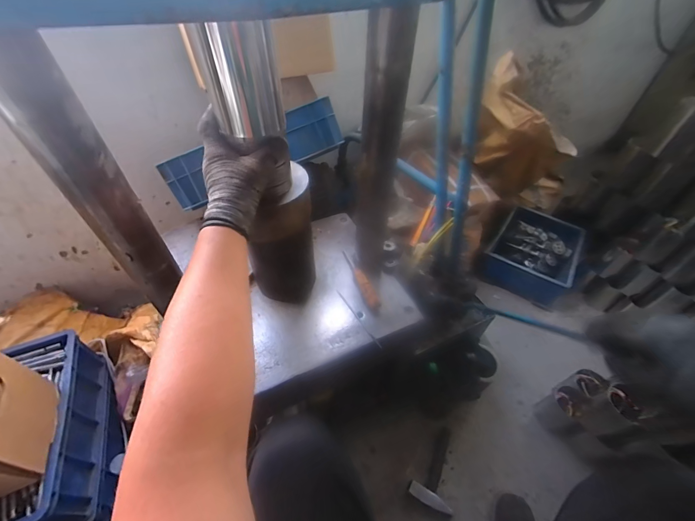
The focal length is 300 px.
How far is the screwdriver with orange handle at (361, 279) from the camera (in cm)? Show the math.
Opposite edges: (346, 252), (375, 313)
Real size: about 15.2 cm
Size in pixels = sqrt((375 - 346)^2 + (313 - 252)^2) = 68 px
Distance = focal length * real size / size in pixels = 300 * 15.2 / 68 = 67.1 cm
